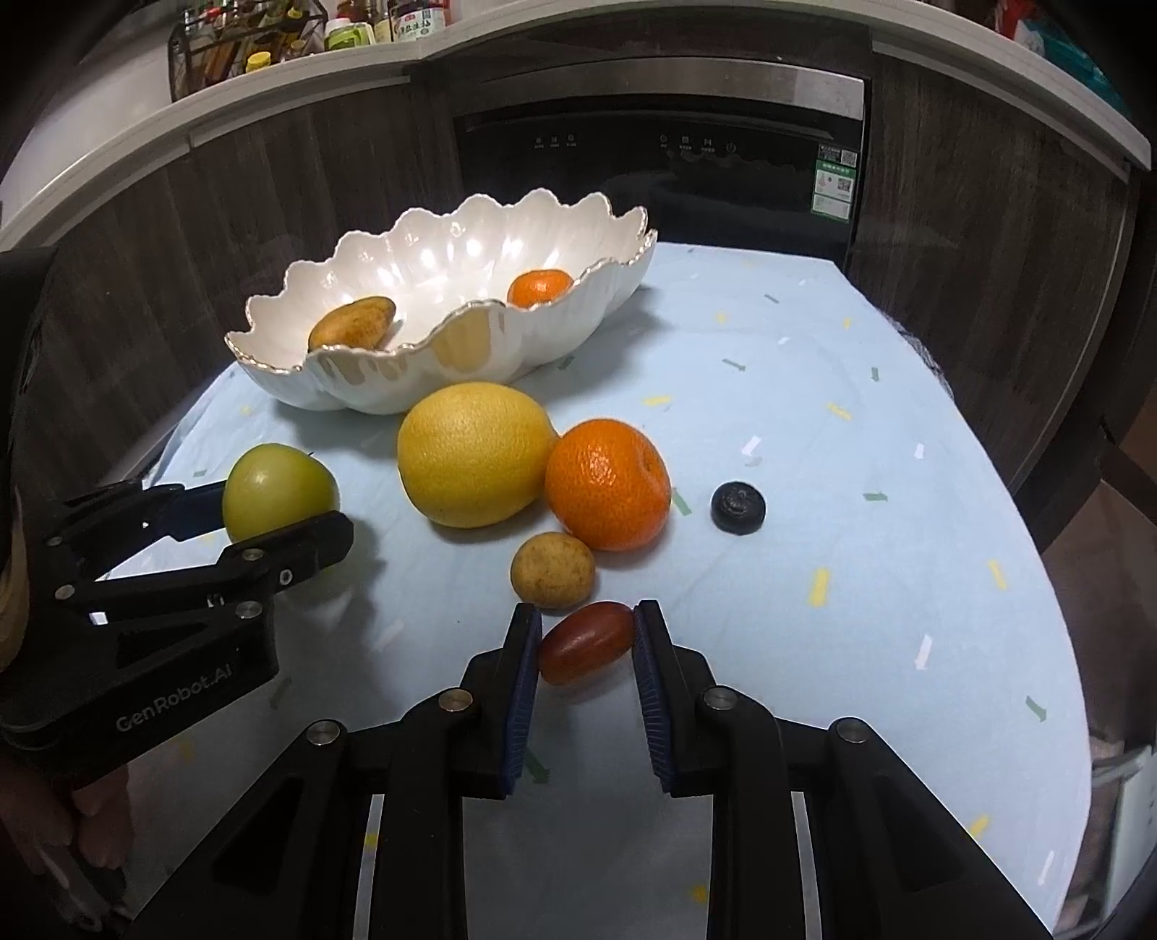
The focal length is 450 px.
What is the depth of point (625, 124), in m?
0.392
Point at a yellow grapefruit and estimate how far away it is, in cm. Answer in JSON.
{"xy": [474, 454], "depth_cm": 14.3}
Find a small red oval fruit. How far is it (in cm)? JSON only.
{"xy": [584, 642], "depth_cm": 10.6}
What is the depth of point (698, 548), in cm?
15.8
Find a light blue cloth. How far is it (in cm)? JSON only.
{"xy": [832, 406], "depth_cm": 20.6}
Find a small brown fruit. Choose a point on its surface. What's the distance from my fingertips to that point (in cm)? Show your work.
Where the fingertips would meet: at (588, 620), depth ~ 12.9 cm
Small brown fruit: at (552, 570), depth ~ 13.5 cm
Forward = object depth - fingertip depth = 13.5 - 12.9 = 0.6 cm
Right of the fingertips ~ -1.1 cm
Down from the fingertips ~ -1.4 cm
Straight-line distance = sqrt(forward**2 + right**2 + down**2) = sqrt(0.6**2 + (-1.1)**2 + (-1.4)**2) = 1.9 cm
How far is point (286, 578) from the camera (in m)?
0.110
